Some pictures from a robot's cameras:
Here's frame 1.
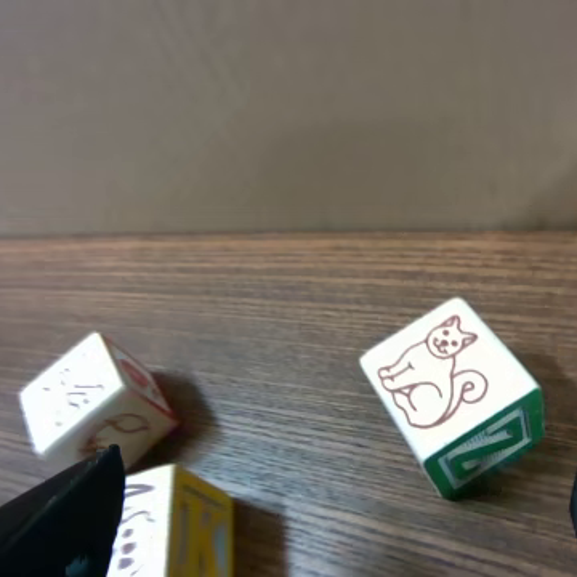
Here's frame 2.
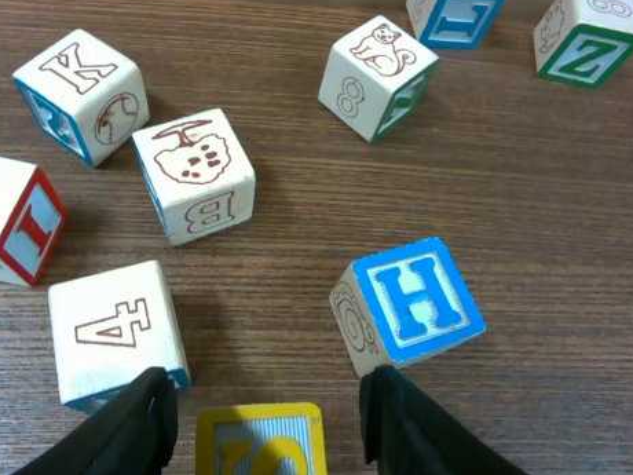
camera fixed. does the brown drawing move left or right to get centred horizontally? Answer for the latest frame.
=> Right.
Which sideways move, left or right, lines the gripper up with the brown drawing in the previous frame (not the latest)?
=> Right.
